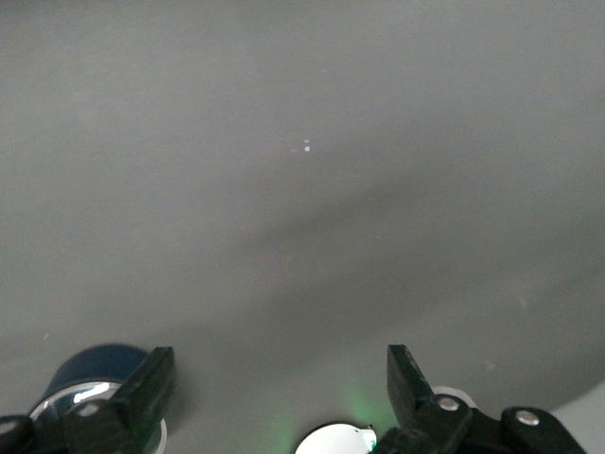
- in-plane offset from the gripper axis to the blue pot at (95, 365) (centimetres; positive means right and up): (-27.5, -14.9)
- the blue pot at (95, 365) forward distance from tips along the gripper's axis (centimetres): 31.6
